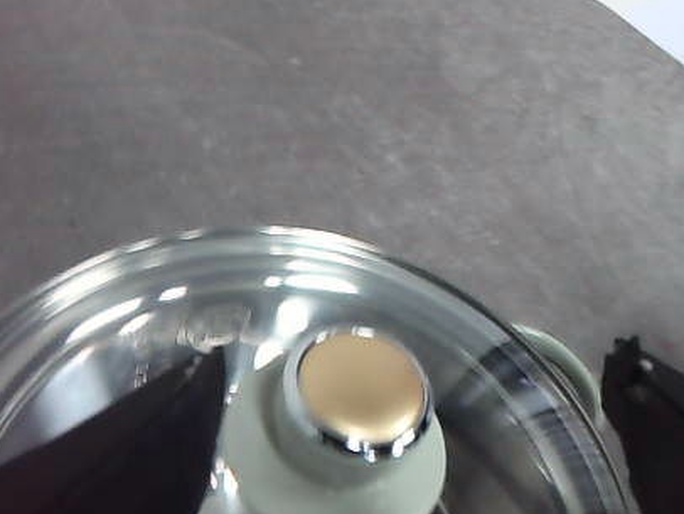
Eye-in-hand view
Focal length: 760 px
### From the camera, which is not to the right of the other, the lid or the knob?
the lid

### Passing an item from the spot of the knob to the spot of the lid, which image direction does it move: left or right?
left

